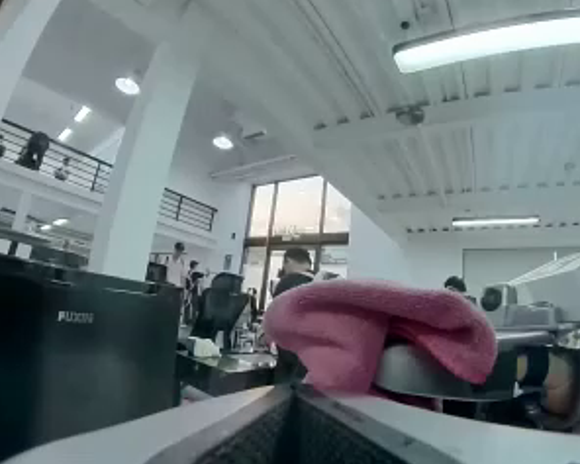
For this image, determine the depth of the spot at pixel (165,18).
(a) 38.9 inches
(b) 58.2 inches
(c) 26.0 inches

b

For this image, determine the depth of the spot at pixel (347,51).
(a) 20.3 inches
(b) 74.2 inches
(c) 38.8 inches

b

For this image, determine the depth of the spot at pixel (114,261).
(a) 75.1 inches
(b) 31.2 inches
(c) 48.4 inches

c

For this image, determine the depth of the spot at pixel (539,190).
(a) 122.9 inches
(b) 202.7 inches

a

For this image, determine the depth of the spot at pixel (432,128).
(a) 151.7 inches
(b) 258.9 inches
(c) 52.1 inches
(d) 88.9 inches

d

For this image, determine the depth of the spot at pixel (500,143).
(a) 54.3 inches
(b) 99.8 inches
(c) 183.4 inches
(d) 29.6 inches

b

